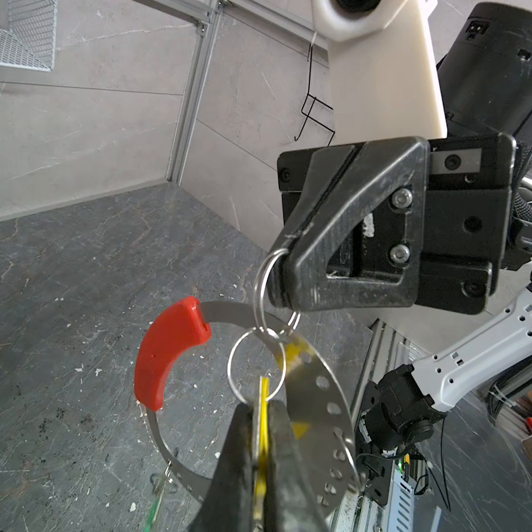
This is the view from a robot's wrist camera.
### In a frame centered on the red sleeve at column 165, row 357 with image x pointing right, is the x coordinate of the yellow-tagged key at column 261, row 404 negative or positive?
positive

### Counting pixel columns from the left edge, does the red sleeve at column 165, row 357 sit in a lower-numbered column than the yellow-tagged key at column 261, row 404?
yes

